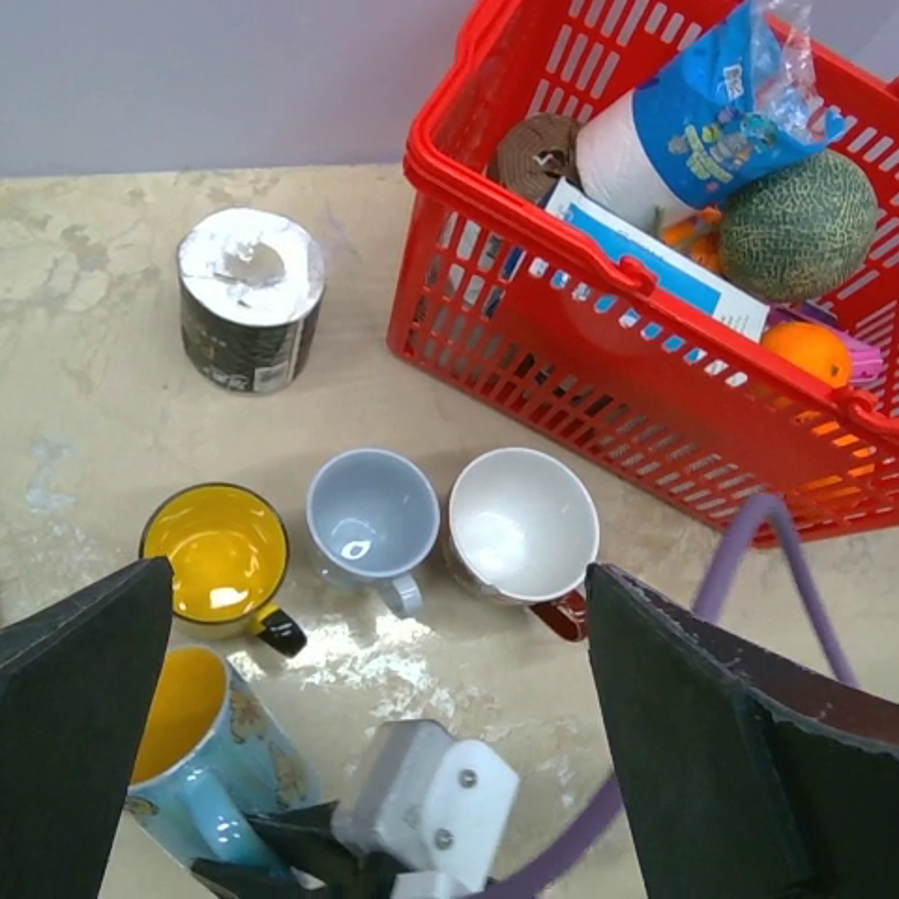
(1) If I exchange the positions of the white mug at (523,544) and the yellow mug at (223,538), which way does the white mug at (523,544) travel in this photo, left or right?
Solution: left
(2) If you cut the picture in two and binned the half with the yellow mug at (223,538), which half, right or left, did you bin?
Solution: left
(3) If a horizontal line sweeps down the photo from its top edge, which would it touch first, the white mug at (523,544) or the blue mug at (214,763)?
Solution: the white mug
(4) If only the blue mug at (214,763) can be moved, which way, left or right, should it go in the camera image to line up with the gripper?
Solution: right
(5) If the wrist camera rolled 180 degrees about its lens axis, on which side of the blue mug at (214,763) would the white mug at (523,544) appear, left or right?
Solution: left
(6) If the screen darkens row by row starting at the top, which of the blue mug at (214,763) or the white mug at (523,544) goes dark first?
Solution: the white mug
